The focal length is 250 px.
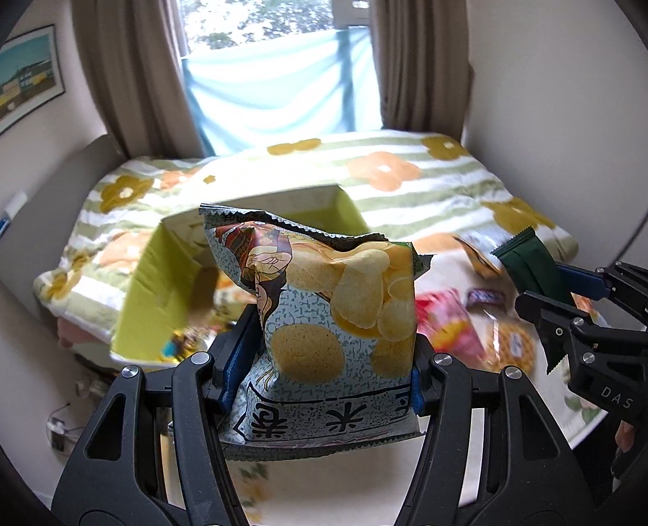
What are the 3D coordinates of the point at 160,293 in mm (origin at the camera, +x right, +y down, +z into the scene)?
(-248, 50, 325)

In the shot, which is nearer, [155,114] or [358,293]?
[358,293]

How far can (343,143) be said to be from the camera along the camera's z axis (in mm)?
1107

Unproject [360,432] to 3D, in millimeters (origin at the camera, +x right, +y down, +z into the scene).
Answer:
(14, 64, 79)

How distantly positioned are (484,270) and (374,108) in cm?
131.2

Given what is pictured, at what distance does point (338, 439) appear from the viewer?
0.078m

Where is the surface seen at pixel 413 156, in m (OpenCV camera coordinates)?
(0.400, -0.468, 1.004)

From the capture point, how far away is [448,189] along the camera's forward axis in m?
0.844

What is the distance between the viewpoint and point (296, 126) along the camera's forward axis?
1.366m

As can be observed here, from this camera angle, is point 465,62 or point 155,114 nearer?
point 465,62

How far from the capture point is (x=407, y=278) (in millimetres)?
87

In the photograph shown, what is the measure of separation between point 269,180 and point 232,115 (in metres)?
0.656

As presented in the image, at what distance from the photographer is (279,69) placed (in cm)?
108.1

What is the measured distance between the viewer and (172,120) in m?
1.080

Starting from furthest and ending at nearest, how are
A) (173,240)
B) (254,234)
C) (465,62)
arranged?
(465,62)
(173,240)
(254,234)

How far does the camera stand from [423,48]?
856mm

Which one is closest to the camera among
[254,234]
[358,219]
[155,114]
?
[254,234]

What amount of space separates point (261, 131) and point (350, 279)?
1.540 metres

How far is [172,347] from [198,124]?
1447mm

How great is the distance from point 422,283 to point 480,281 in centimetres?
10.9

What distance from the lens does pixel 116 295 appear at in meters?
0.584

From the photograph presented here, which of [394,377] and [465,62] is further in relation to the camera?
[465,62]

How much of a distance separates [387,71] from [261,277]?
138.1 centimetres
